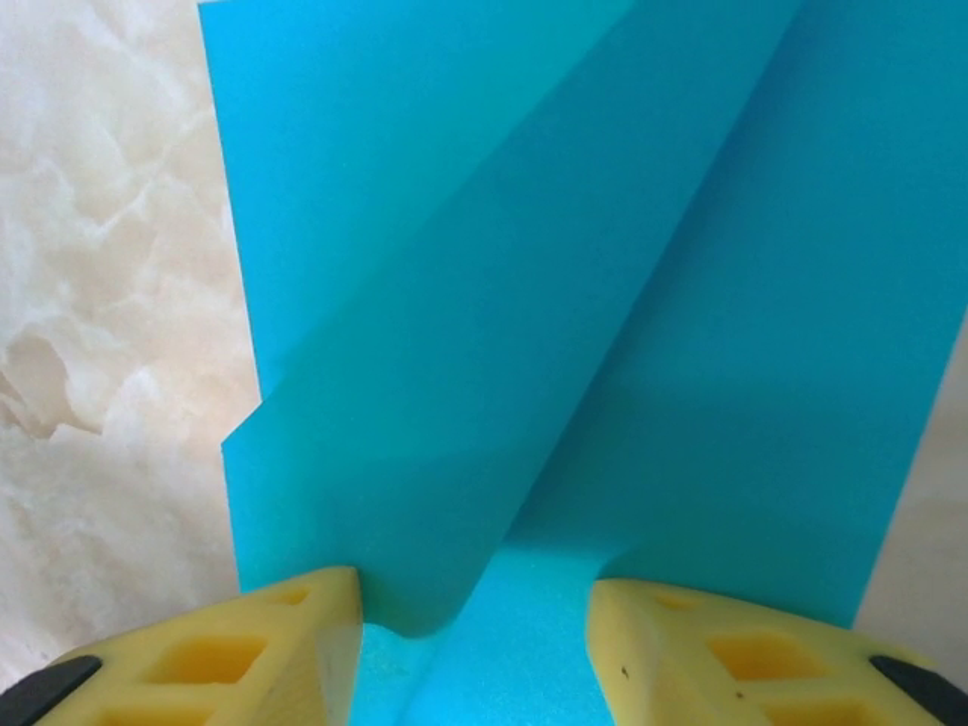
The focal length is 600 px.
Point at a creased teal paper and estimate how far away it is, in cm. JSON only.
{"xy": [734, 454], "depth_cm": 7.4}
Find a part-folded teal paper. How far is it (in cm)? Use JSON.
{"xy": [489, 439], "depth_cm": 8.7}
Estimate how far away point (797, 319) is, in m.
0.066
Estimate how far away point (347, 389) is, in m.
0.093
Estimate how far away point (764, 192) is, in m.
0.064
